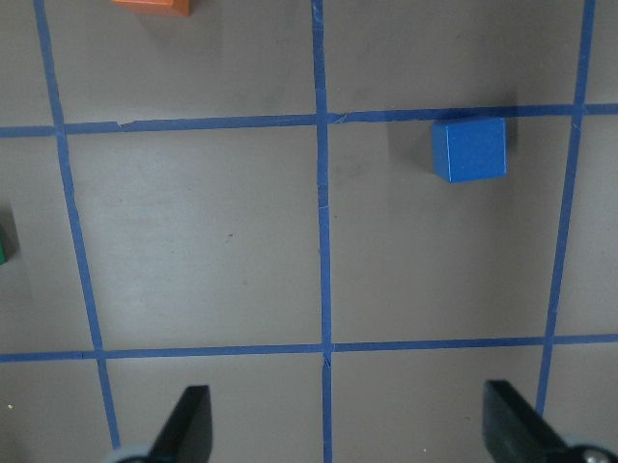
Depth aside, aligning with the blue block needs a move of 0.119 m right and 0.110 m up.
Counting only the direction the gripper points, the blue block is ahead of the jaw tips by 0.223 m.
